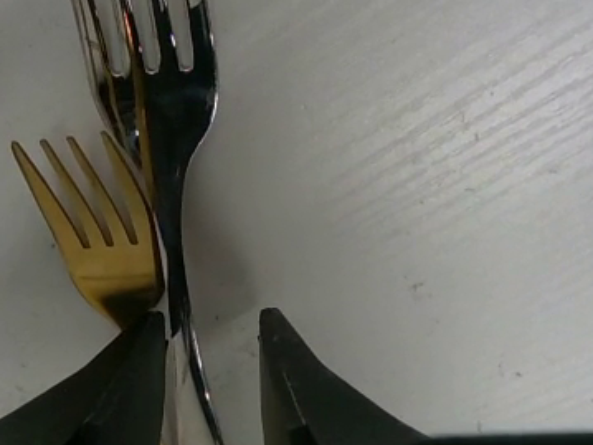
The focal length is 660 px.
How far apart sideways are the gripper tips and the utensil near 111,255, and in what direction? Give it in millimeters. Around 23 mm to the left.
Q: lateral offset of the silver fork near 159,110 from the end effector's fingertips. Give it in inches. From here, 0.4 in to the left.
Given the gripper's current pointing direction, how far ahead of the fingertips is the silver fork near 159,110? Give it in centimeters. The silver fork near 159,110: 2.6 cm.
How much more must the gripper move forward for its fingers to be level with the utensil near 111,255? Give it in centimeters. About 1.3 cm along the axis.
